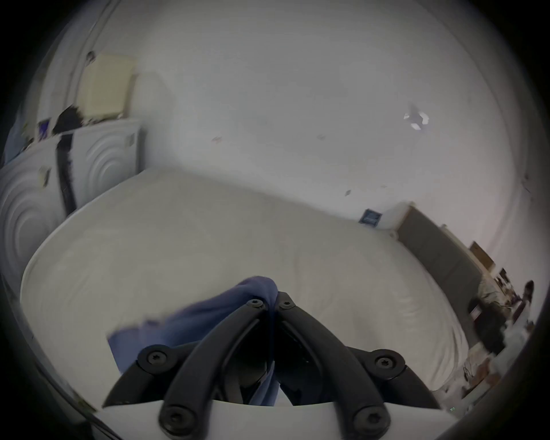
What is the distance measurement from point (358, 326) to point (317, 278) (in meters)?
0.218

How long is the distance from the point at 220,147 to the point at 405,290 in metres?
1.334

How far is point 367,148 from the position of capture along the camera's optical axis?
92.5 cm

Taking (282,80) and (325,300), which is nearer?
(325,300)

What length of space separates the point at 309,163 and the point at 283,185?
0.229 meters

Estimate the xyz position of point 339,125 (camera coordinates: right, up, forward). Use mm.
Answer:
(404, 603, 867)

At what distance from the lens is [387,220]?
1198 mm

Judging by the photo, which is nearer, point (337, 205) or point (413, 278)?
point (413, 278)

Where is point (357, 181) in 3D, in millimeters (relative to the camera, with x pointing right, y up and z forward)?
(582, 279, 1048)

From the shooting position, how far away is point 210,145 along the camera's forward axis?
94.7cm

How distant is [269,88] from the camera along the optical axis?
0.769 metres

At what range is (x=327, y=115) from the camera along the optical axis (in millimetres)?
840

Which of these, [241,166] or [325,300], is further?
[241,166]

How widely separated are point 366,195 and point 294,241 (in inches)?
30.97

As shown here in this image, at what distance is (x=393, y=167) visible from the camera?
3.196 feet

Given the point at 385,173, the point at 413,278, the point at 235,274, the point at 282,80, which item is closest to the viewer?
the point at 235,274

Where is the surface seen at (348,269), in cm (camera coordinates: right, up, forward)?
(30.6, -20.4, 61.9)

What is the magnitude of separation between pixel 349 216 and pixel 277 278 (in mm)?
931

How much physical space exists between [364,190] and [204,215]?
1.068 meters

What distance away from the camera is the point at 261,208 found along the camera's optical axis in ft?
2.753

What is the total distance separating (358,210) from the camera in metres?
1.159

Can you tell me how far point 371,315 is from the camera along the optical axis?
1.440 ft

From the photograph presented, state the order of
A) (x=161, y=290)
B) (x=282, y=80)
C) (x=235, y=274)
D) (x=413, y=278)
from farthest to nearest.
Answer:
(x=282, y=80) → (x=413, y=278) → (x=235, y=274) → (x=161, y=290)
